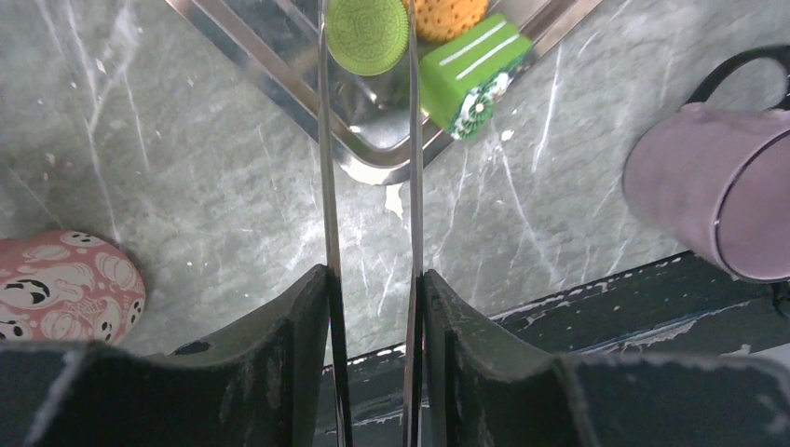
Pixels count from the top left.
Q1. Would the lens need a longer focus distance for the green round sandwich biscuit located at x=366, y=22 than for the orange biscuit located at x=445, y=18?
A1. No

Q2. In a camera coordinate system whose z axis points into the scene, would the orange biscuit located at x=445, y=18 sit at a higher z than the green round sandwich biscuit located at x=366, y=22?
A2. Yes

